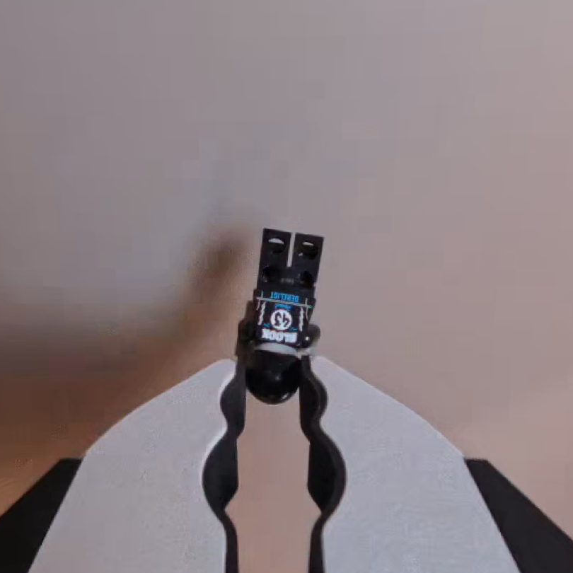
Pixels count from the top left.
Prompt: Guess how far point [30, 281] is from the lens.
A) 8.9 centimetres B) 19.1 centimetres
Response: B) 19.1 centimetres

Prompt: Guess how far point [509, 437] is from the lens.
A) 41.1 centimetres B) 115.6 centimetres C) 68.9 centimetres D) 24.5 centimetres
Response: D) 24.5 centimetres

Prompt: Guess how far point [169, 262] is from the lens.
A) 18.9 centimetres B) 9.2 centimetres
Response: A) 18.9 centimetres

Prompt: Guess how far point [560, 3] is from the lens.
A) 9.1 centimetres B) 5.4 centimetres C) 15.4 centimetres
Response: C) 15.4 centimetres

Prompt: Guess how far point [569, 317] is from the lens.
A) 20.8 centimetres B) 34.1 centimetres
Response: A) 20.8 centimetres

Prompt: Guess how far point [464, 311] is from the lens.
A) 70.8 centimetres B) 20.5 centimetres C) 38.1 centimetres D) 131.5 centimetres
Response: B) 20.5 centimetres

